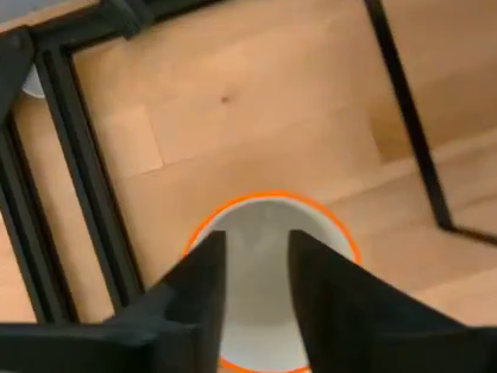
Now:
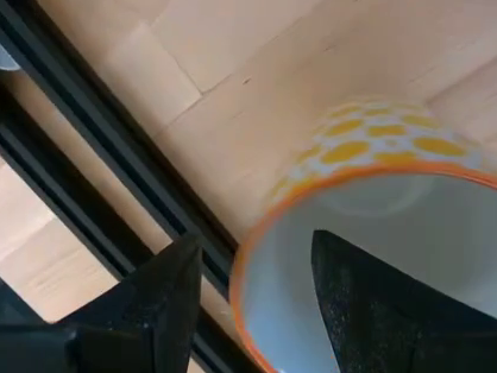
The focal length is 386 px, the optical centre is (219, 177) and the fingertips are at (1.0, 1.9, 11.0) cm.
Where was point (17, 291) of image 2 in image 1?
out of view
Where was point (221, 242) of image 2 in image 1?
[137, 279]
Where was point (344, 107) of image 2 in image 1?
[247, 200]
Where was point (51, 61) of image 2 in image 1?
[73, 105]
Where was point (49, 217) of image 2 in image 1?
out of view
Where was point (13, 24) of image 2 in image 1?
[58, 71]
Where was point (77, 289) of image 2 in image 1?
out of view
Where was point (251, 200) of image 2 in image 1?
[168, 251]
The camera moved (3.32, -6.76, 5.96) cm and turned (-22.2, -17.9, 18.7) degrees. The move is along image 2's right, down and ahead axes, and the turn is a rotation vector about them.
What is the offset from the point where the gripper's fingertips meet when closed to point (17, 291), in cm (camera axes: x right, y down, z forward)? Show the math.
Same point in image 1: out of view, so can't triangulate
Depth ≈ 26.8 cm
Right of the camera ≈ -14.2 cm
Down from the camera ≈ 8.0 cm
Offset = (right, down, depth) − fingertips = (-14.2, 8.0, 26.8) − (1.0, 1.9, 11.0) = (-15.2, 6.1, 15.8) cm
Would the fingertips close on that exact spot? no
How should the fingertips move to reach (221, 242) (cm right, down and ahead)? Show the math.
Same point in image 1: (137, 279)
Lens distortion: small
With the camera's turn undone = (137, 279) rotated by (22.2, 17.9, -18.7) degrees = (270, 129)
Disparity in y = 129 − 242 = -113 px
Pixels from centre = 129 − 177 = -48 px
Depth = (focal length × move down − pixels from centre × move ahead) / disparity = (386 × (-6.76) − (-48) × 5.96) / (-113) = (-2609.36 − (-286.08)) / (-113) = -2323.28 / (-113) = 20.6 cm
Right of the camera = (x − centre x) × depth / focal length = (221 − 219) × 20.6 / 386 = 0.1 cm
Down from the camera = (y − centre y) × depth / focal length = (242 − 177) × 20.6 / 386 = 3.5 cm
Offset = (right, down, depth) − fingertips = (0.1, 3.5, 20.6) − (1.0, 1.9, 11.0) = (-0.9, 1.6, 9.6) cm
Would the fingertips close on that exact spot? no
